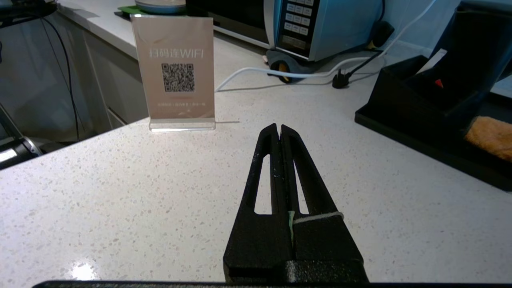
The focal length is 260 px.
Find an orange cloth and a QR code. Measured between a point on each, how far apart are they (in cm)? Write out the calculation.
Orange cloth: pixel (489, 133), depth ≈ 39.0 cm
QR code: pixel (177, 72), depth ≈ 36.6 cm
Offset across the image ≈ 47.0 cm
Depth offset = 39.0 − 36.6 = 2.4 cm
Total distance = √(offset across the image² + depth offset²) = √(47.0² + 2.4²) = 47.1 cm
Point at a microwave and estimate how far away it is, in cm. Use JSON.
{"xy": [312, 29], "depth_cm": 55.5}
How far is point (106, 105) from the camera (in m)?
1.166
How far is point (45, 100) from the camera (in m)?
1.314
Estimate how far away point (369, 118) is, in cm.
44.4
